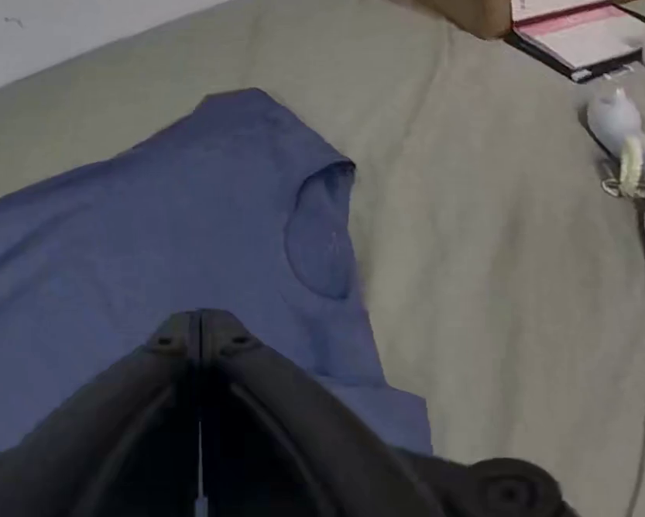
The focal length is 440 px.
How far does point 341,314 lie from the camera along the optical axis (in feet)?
1.120

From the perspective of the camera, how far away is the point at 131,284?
0.390 m

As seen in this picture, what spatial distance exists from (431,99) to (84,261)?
1.434ft

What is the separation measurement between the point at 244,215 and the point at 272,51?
38.9cm

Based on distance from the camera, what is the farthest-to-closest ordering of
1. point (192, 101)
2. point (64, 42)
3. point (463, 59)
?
point (64, 42)
point (192, 101)
point (463, 59)

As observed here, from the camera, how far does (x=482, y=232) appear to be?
0.372 m

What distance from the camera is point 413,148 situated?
1.491ft

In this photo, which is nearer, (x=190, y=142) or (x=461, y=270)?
(x=461, y=270)

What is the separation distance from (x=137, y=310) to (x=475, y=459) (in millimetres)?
293

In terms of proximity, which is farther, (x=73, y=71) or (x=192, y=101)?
(x=73, y=71)

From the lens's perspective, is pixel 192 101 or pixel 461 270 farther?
pixel 192 101

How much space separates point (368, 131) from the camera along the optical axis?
0.487 m

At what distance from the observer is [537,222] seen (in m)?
0.366

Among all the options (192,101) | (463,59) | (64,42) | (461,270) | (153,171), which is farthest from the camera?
(64,42)

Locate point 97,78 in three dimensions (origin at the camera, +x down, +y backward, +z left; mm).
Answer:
(-363, -767, 461)

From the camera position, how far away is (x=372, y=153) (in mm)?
462

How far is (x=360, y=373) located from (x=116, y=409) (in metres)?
0.249

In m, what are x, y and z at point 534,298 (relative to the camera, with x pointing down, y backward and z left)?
(0.038, -0.325, -0.163)

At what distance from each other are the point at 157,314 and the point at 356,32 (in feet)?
1.818

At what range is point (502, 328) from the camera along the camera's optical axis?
12.44 inches

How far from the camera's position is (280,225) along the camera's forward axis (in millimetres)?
409

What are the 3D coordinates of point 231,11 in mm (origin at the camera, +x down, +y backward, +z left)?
(-560, -877, 189)

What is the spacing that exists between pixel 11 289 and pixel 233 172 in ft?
0.922
